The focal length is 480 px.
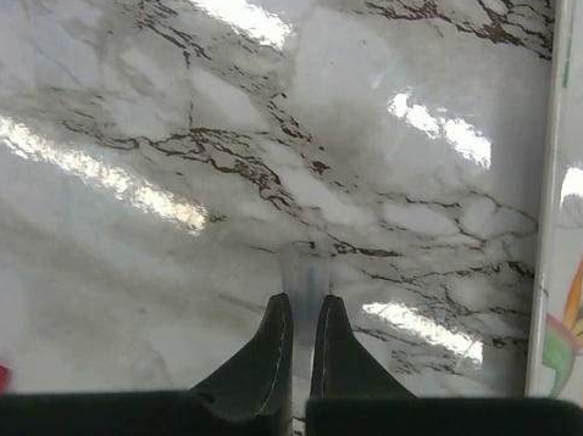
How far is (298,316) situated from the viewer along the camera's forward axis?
121mm

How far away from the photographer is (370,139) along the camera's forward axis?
0.139 meters

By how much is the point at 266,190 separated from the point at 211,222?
0.064 feet

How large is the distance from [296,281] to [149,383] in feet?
0.205

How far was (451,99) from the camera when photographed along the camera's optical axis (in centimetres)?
13.5

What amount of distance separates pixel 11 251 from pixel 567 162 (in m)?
0.168

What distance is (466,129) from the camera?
13.7 cm

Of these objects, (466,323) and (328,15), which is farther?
(466,323)

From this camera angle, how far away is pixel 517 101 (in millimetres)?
134

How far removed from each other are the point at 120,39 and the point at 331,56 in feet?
0.186

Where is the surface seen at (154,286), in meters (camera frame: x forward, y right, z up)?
(0.153, -0.043, -0.022)

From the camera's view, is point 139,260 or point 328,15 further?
point 139,260

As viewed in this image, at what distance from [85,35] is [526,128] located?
0.410 feet

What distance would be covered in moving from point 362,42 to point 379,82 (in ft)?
0.038

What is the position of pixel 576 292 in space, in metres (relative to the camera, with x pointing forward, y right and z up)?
(0.145, 0.092, -0.024)

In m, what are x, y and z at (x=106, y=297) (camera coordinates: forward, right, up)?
(0.155, -0.058, -0.025)

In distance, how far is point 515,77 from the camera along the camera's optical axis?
13.3 centimetres

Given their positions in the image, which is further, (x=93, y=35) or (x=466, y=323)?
(x=466, y=323)

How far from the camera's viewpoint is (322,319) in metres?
0.119

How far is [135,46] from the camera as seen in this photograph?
0.134m

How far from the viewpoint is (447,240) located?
146mm
